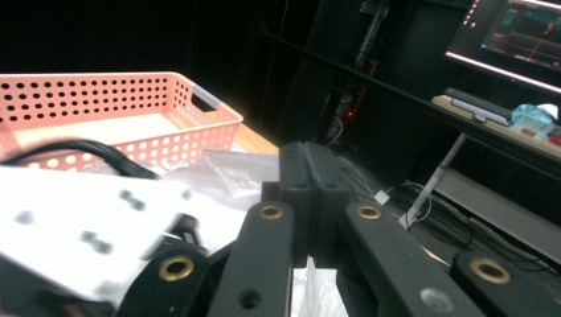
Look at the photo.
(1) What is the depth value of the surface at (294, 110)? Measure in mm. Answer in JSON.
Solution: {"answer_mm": 1659}
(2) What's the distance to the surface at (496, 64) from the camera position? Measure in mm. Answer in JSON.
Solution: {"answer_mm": 1250}
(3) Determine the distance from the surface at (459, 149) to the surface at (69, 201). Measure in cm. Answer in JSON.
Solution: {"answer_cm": 164.4}
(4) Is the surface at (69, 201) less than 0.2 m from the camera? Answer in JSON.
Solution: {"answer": true}
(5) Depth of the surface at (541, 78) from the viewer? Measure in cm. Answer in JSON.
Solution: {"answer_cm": 117.3}
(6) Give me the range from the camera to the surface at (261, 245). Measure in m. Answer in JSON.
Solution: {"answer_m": 0.061}
